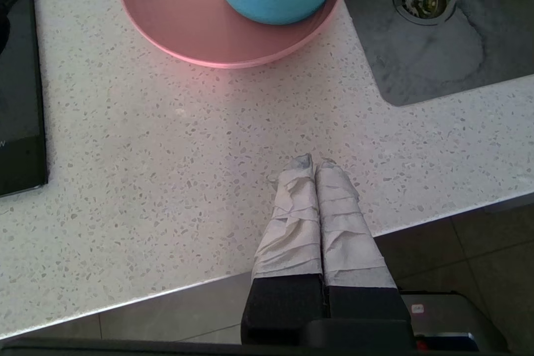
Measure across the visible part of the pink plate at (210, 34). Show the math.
Actual span ≈ 14.6 cm
Opposite edges: (142, 34), (317, 34)
Span in pixels = 317 - 142 = 175 px
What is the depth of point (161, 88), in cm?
28.8
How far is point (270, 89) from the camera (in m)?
0.285
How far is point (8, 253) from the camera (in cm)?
24.9
